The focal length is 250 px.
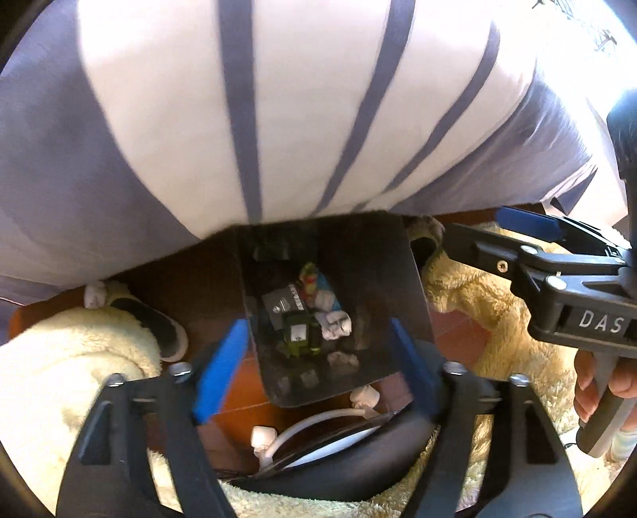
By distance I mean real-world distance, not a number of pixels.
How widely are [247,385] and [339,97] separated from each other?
449mm

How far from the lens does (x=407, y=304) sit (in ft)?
0.897

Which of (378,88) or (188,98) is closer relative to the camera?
(188,98)

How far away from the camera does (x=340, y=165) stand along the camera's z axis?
0.429 feet

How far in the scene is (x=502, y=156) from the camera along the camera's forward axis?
148mm

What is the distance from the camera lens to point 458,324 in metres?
0.543

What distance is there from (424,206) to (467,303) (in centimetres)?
18.4

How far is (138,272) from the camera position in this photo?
0.373 meters

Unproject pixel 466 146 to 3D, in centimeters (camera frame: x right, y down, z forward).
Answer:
(10.1, -7.6, 13.4)

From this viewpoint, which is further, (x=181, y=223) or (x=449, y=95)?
(x=181, y=223)

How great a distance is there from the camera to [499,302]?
26.5cm

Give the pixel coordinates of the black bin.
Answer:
(402, 287)

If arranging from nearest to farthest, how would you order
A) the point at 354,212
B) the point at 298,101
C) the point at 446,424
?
1. the point at 446,424
2. the point at 298,101
3. the point at 354,212

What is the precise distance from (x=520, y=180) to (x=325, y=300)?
0.365 metres

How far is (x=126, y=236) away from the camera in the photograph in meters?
0.114

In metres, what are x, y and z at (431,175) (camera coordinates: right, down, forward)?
(0.090, -0.066, 0.176)

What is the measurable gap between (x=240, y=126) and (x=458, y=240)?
0.109 meters

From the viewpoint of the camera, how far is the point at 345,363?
1.358 ft
